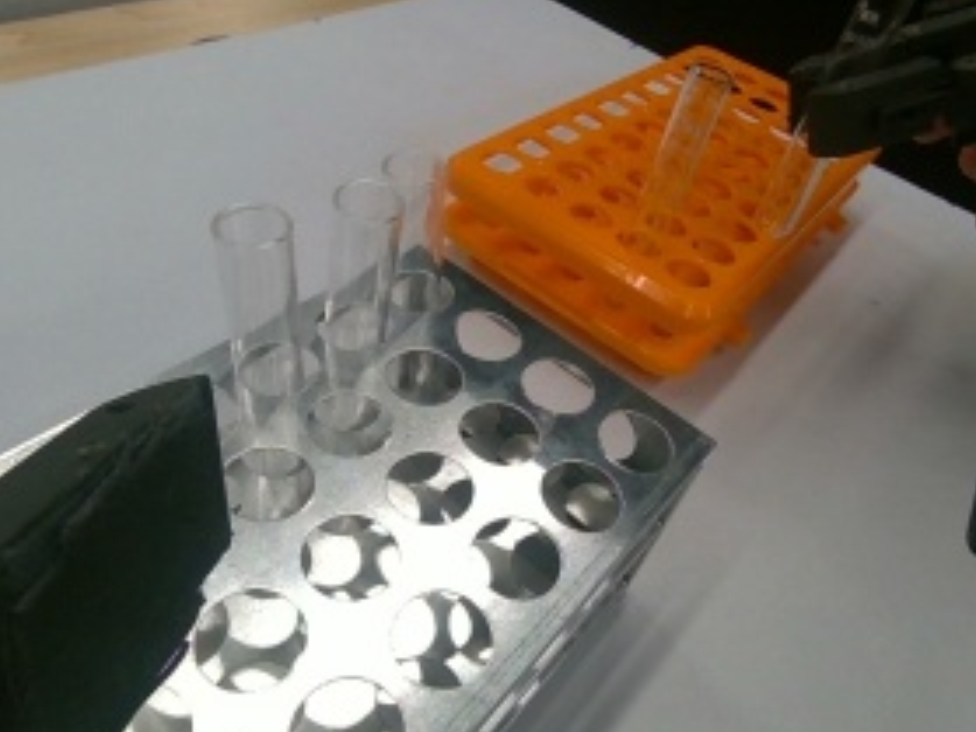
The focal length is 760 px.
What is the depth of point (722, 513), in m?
0.27
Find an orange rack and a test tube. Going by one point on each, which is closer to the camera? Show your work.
Orange rack: at (655, 288), depth ≈ 27.1 cm
Test tube: at (253, 225), depth ≈ 14.9 cm
Depths: 14.9 < 27.1
Answer: test tube
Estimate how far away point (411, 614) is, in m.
0.14
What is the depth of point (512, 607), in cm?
14.4
